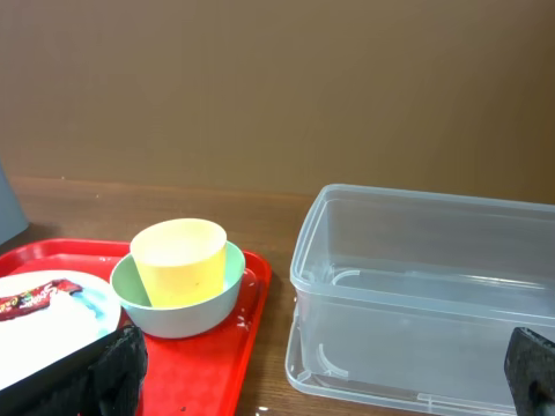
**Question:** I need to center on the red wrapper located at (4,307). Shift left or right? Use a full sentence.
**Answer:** The side of the gripper that the red wrapper located at (4,307) is on is the left.

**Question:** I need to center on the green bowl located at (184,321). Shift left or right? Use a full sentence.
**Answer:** The side of the gripper that the green bowl located at (184,321) is on is the left.

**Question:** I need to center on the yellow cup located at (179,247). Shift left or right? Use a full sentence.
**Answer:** The side of the gripper that the yellow cup located at (179,247) is on is the left.

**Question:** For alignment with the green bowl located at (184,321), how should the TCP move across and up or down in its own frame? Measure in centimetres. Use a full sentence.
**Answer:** The sideways and vertical offset from the gripper's axis to the green bowl located at (184,321) is 11.9 cm left and 14.4 cm down.

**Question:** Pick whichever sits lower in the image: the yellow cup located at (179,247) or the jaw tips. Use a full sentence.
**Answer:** In the image, the jaw tips appear lower than the yellow cup located at (179,247).

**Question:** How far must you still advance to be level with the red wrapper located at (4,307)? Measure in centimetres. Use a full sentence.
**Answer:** The forward distance from the fingertips along the gripper's pointing direction to the red wrapper located at (4,307) is 17.9 cm.

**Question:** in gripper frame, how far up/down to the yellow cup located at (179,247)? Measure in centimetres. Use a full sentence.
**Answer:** For the arm to point straight at the yellow cup located at (179,247), its up/down shift in the gripper frame is 9.3 cm down.

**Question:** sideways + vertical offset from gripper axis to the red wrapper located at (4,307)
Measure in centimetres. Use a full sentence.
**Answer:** To center the red wrapper located at (4,307) on the tool axis, the gripper moves 27.7 cm left and 13.9 cm down.

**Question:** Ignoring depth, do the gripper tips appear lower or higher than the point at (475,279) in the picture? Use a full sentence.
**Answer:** In the picture, the gripper tips appear lower than the point at (475,279).

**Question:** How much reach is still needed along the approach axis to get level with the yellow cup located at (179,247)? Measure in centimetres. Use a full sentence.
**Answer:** The approach-axis offset between the TCP and the yellow cup located at (179,247) is 20.3 cm.

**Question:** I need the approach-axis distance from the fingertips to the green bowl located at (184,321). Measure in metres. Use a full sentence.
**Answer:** Counting only the direction the gripper points, the green bowl located at (184,321) is ahead of the jaw tips by 0.170 m.

